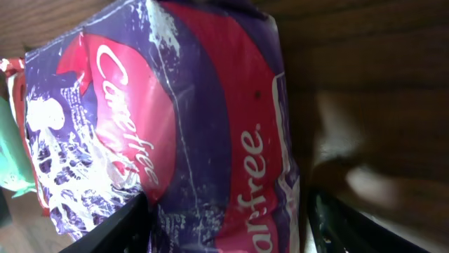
What depth does the camera see the pale green pack at? Answer in a sentence.
Answer:
I'd say 24 cm.
Tell me which way, left or right, the TCP should go for the pale green pack. Answer in a sentence.
Answer:
Pretty sure it's left.
